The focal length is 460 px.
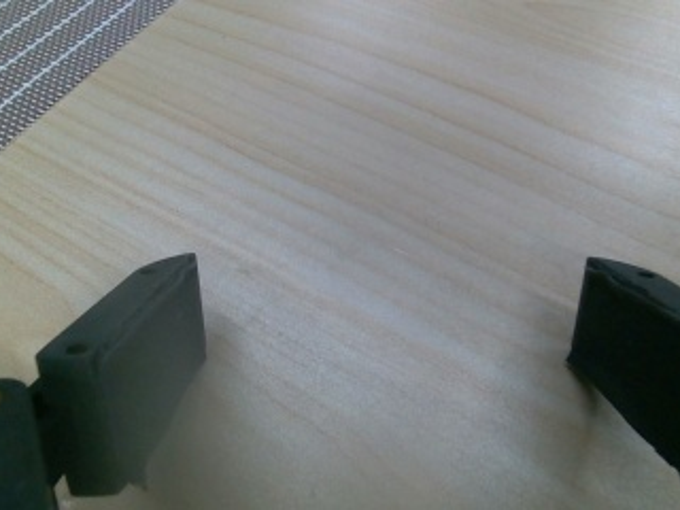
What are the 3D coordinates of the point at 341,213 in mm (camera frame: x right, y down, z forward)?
(0, -11, 118)

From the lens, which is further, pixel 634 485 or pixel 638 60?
pixel 638 60

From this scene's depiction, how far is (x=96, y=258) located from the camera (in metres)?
0.113

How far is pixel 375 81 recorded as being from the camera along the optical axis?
14.1cm

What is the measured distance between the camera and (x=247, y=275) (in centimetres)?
11.1

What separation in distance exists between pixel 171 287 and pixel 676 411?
8.0 centimetres

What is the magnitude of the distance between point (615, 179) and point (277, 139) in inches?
3.66

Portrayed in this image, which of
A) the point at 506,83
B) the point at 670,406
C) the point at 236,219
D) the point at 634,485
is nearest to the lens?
the point at 670,406

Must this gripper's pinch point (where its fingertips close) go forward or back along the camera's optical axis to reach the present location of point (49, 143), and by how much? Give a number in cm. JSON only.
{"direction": "forward", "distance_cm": 1.9}

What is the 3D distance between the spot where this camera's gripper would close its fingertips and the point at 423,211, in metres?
0.021

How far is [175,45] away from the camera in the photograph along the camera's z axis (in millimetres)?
150

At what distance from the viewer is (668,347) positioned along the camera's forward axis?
0.221 feet

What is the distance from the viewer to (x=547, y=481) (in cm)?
8.9

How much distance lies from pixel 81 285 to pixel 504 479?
10.2 centimetres

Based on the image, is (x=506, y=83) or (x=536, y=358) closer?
(x=536, y=358)

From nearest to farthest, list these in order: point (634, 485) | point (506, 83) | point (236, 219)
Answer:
point (634, 485), point (236, 219), point (506, 83)

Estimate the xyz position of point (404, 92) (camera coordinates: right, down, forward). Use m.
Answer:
(0.020, -0.049, 0.139)

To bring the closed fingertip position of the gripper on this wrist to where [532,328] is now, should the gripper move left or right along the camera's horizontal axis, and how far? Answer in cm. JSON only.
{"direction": "right", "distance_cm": 3.3}

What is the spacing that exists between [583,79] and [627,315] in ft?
0.316

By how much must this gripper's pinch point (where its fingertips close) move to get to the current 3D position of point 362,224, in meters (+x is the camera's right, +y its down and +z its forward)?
(-0.005, -0.014, 0.004)

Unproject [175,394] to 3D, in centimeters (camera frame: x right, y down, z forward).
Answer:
(-2.9, 2.5, 8.2)

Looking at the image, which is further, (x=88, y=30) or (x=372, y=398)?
(x=88, y=30)

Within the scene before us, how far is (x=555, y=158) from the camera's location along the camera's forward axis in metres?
0.126

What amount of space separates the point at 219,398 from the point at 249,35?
0.382 ft

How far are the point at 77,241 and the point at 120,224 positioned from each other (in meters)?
0.011

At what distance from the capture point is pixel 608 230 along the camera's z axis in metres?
0.115

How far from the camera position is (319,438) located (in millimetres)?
93
